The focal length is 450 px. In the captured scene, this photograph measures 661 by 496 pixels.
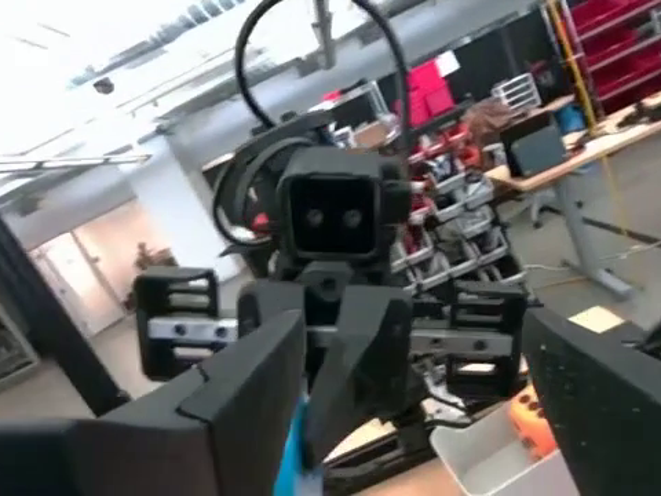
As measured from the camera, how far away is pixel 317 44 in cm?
446.8

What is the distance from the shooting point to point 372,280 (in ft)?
0.723

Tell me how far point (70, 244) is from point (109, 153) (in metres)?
1.000

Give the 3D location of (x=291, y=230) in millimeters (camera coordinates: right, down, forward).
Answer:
(-18, -8, 219)

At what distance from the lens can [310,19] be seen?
429.5cm

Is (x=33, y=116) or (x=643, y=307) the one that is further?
(x=33, y=116)

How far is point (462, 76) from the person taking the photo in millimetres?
4231

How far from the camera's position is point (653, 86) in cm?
403.8

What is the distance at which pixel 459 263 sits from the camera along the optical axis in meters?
2.233

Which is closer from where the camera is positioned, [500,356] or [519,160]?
[500,356]

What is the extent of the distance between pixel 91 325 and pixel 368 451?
4863mm

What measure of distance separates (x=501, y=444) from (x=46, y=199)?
5.253 metres

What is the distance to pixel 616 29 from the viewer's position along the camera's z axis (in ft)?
13.105

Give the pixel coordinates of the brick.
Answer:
(294,444)

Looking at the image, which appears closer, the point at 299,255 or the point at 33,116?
the point at 299,255

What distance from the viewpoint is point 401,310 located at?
7.37 inches

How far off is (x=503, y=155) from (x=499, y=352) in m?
2.259

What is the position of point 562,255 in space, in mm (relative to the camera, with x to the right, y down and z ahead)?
(1572, 52, 2863)
